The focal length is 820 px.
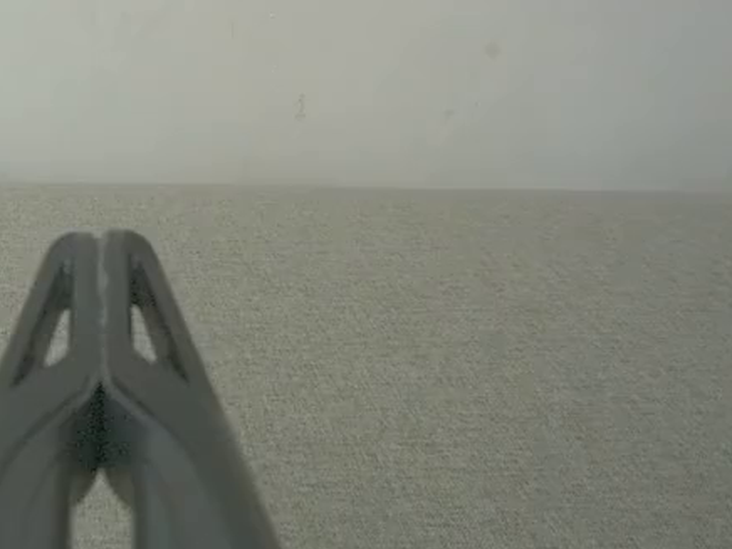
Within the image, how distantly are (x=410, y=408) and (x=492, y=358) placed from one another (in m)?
0.050

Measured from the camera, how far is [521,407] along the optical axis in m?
0.322

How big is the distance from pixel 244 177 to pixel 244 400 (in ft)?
1.107

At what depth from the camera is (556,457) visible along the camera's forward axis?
0.305 m

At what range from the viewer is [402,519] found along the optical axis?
0.266 m

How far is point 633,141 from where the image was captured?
2.240 feet

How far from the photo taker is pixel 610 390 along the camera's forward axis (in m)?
0.343

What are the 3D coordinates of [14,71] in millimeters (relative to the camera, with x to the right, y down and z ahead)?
(-230, -136, 510)

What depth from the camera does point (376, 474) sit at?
10.97 inches

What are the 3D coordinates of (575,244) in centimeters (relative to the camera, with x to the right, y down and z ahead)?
(10.0, -1.6, 44.9)

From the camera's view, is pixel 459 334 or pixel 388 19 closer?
pixel 459 334

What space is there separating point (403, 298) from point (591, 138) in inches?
13.89

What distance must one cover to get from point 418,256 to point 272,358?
0.385 feet

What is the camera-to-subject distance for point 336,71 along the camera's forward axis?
58.0 centimetres

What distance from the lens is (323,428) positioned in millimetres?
290

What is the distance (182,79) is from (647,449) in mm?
367

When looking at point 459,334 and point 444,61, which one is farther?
point 444,61

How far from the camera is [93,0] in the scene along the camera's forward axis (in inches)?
19.62

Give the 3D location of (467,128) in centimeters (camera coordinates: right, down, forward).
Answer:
(7.2, -10.7, 63.7)

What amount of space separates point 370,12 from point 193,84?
0.127m
